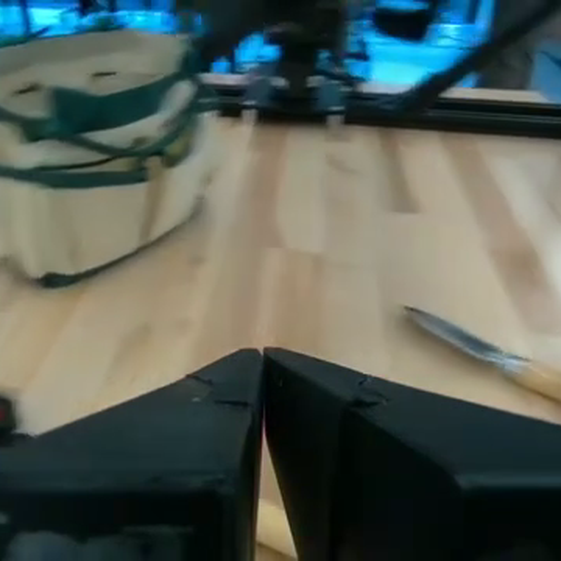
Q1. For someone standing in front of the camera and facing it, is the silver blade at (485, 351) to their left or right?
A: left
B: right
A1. A

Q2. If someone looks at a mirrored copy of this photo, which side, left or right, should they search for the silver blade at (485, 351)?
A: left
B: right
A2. A

